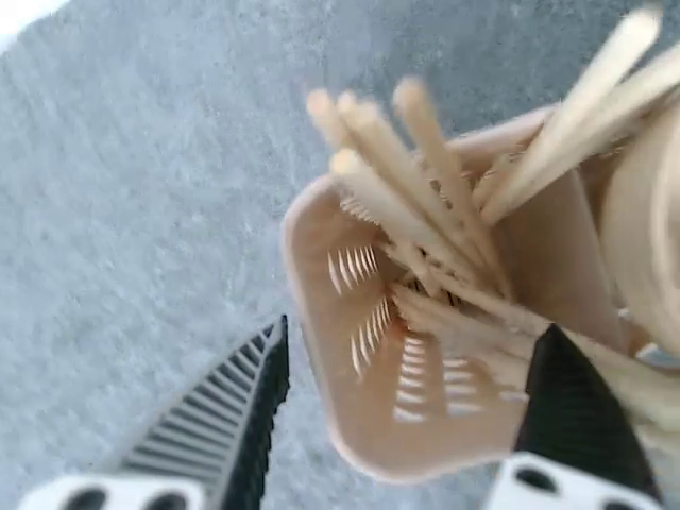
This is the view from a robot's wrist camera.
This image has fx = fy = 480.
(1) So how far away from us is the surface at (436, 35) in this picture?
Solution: Approx. 25.9 cm
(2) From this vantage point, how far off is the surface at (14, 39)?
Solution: Approx. 32.2 cm
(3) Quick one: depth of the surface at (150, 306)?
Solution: Approx. 29.5 cm
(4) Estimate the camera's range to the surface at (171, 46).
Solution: Approx. 29.4 cm
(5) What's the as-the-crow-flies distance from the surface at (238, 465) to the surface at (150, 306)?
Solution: Approx. 23.6 cm
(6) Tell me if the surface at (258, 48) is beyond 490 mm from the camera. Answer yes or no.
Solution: No
